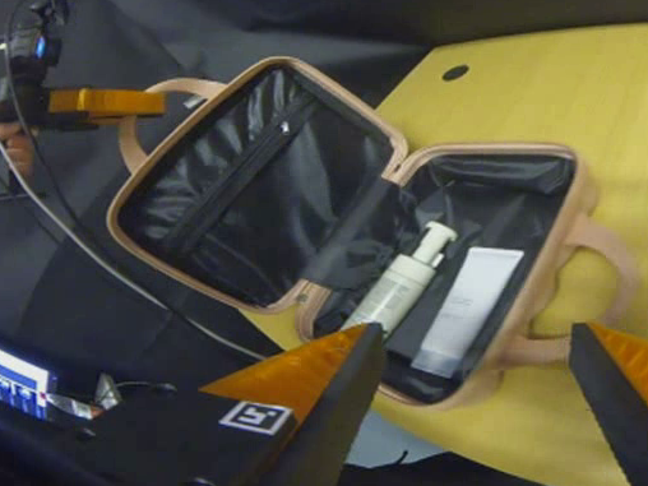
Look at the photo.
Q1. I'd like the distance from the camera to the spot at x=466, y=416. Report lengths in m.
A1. ~0.302 meters

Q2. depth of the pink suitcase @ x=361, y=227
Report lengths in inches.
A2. ~17.9 inches

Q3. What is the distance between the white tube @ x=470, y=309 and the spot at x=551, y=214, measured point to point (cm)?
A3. ~13.1 centimeters

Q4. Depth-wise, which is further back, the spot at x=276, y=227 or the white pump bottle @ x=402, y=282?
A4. the spot at x=276, y=227

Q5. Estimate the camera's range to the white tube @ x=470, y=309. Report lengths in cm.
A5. ~33.5 centimeters

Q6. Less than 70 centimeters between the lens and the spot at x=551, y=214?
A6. yes

